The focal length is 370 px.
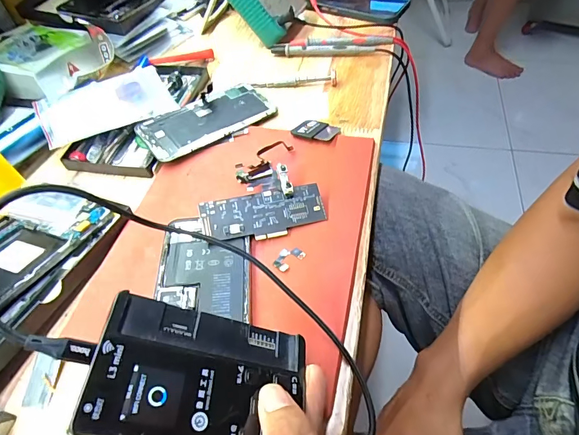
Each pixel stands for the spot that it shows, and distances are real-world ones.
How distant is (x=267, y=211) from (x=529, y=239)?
246mm

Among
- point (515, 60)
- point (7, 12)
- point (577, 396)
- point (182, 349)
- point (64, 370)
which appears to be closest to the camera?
point (182, 349)

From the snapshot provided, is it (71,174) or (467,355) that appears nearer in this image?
(467,355)

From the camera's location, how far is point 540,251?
1.109 ft

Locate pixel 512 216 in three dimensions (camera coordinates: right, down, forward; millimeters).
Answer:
(790, -3, 1329)

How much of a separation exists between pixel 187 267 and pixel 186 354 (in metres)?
0.108

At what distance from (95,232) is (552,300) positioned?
0.401m

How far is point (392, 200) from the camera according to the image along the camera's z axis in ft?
1.260

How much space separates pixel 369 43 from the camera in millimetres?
474

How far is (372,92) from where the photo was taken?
42.5 centimetres

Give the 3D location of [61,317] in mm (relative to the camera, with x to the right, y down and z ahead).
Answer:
(-171, 75, 281)

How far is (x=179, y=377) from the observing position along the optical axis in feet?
0.577

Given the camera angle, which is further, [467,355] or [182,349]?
[467,355]

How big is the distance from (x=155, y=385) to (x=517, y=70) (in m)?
1.983

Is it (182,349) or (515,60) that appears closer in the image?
(182,349)

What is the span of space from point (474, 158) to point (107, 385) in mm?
1453

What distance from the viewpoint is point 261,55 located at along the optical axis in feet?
1.621

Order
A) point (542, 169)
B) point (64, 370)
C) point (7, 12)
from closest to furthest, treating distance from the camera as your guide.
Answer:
point (64, 370) → point (7, 12) → point (542, 169)

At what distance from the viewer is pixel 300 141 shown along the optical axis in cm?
36.4

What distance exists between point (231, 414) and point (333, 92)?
0.351 m

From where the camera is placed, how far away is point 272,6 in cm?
46.7

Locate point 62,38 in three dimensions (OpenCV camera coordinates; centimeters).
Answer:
(-28.3, -22.4, 46.8)

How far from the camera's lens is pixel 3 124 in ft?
1.554
